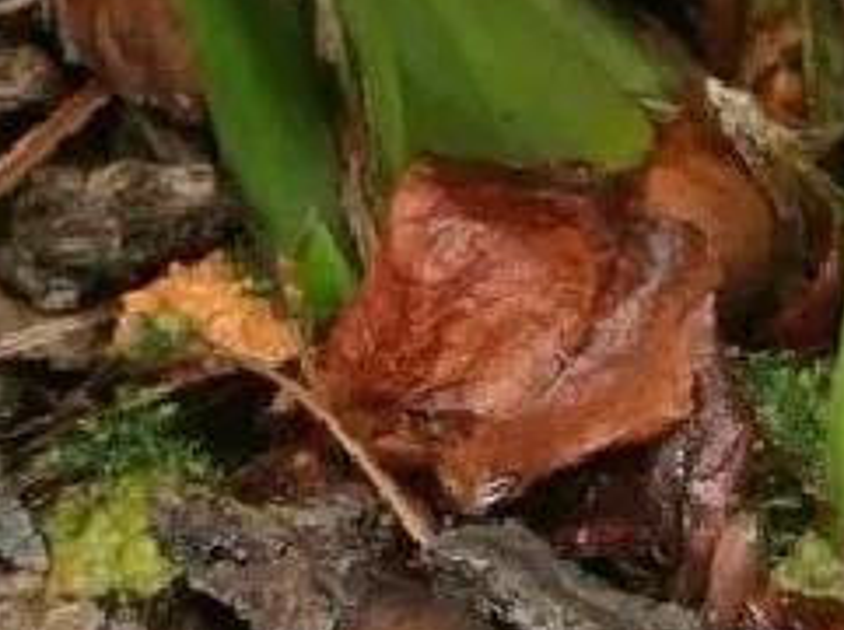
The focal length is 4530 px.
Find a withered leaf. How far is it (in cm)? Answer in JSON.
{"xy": [520, 327], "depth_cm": 32.5}
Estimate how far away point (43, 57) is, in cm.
36.5
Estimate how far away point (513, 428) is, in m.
0.323
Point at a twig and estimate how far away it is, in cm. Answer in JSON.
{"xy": [351, 449], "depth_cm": 32.7}
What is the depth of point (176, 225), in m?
0.348
